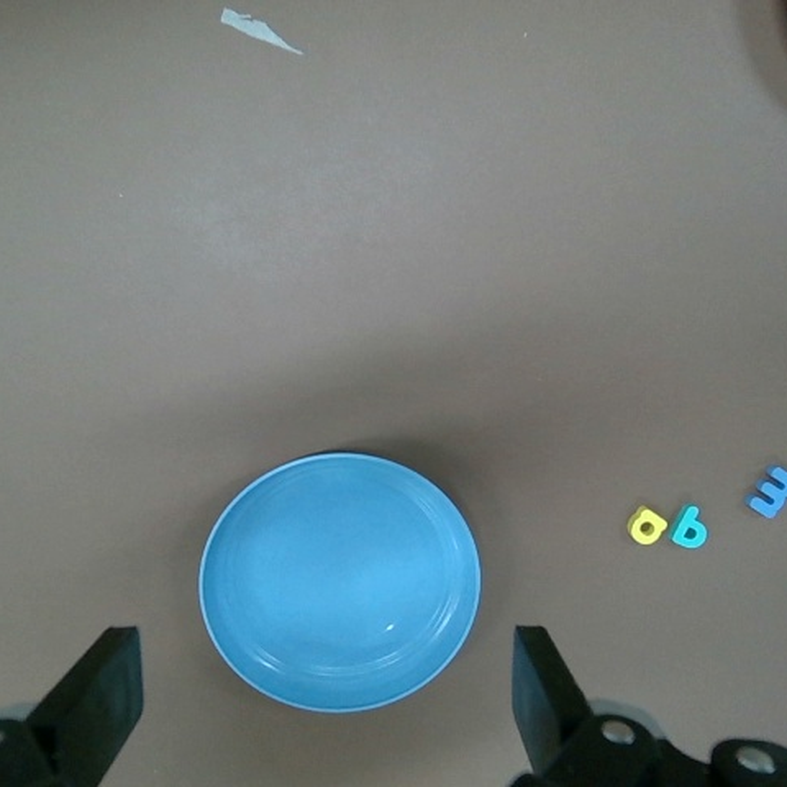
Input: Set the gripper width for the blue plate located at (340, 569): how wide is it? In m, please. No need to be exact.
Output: about 0.20 meters
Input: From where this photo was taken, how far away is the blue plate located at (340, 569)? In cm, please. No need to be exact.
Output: about 47 centimeters
